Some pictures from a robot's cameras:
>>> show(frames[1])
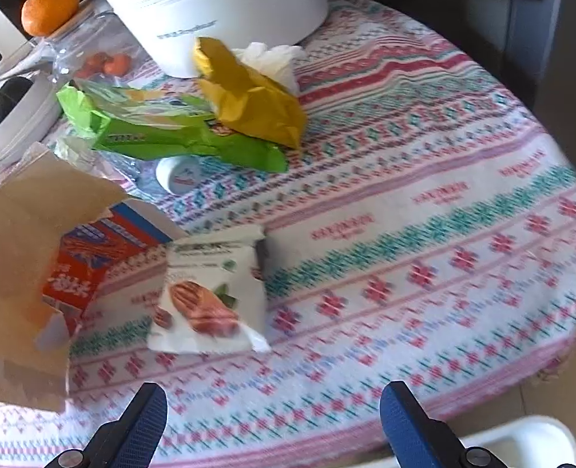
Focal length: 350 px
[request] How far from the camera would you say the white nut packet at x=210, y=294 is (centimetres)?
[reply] Around 17.7 centimeters
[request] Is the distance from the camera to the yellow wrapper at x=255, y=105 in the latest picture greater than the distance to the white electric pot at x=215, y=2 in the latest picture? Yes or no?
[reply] No
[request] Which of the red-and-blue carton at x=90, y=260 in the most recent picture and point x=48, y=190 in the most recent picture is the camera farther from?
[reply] The red-and-blue carton at x=90, y=260 in the most recent picture
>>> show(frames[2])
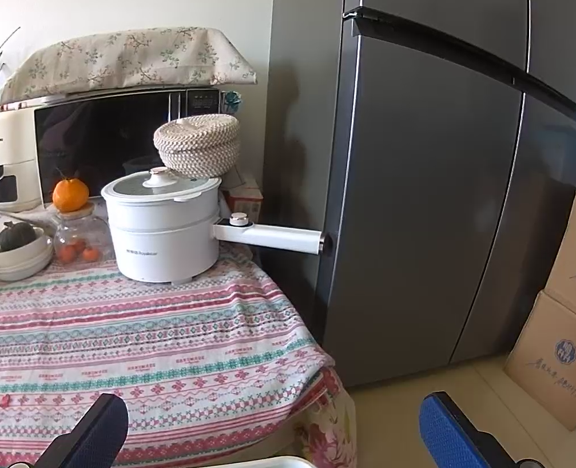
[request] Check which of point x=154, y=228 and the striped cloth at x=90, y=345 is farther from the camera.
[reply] Point x=154, y=228
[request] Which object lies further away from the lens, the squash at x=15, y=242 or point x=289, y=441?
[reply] The squash at x=15, y=242
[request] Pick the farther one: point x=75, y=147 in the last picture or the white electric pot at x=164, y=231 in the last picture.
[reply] Point x=75, y=147 in the last picture
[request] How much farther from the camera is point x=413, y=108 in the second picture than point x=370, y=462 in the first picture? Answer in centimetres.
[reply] 35.8 centimeters
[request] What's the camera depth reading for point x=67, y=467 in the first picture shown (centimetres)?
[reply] Around 5.6 centimeters
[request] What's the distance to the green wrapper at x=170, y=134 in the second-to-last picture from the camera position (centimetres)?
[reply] Around 19.6 centimeters
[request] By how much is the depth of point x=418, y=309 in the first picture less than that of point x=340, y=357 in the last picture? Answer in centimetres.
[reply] 52.8 centimeters
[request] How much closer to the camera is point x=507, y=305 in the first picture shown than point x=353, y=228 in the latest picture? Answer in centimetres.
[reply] 43.8 centimeters
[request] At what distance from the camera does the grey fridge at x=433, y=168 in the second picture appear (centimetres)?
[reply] Around 60.4 centimeters
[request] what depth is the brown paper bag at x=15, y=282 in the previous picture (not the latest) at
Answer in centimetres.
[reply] Around 18.8 centimeters
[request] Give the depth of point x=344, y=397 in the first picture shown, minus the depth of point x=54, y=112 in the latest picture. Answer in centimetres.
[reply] -46.9 centimeters
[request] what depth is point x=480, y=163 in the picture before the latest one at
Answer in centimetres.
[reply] Around 21.9 centimeters
